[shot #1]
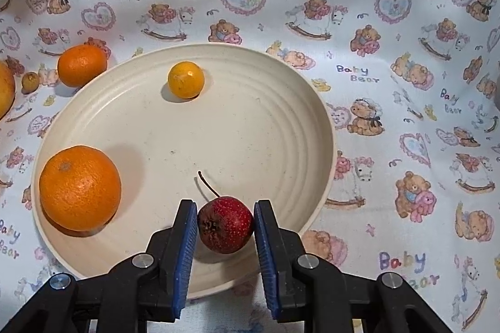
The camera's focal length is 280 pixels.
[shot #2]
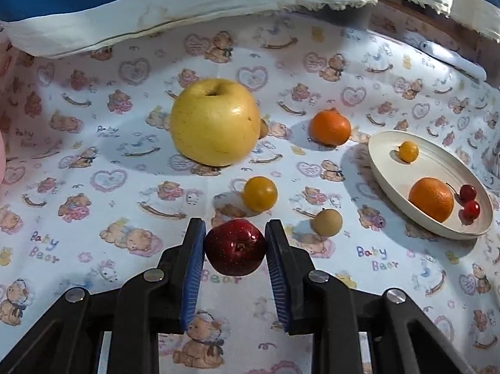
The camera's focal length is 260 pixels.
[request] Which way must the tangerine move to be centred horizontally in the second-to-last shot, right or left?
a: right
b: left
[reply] a
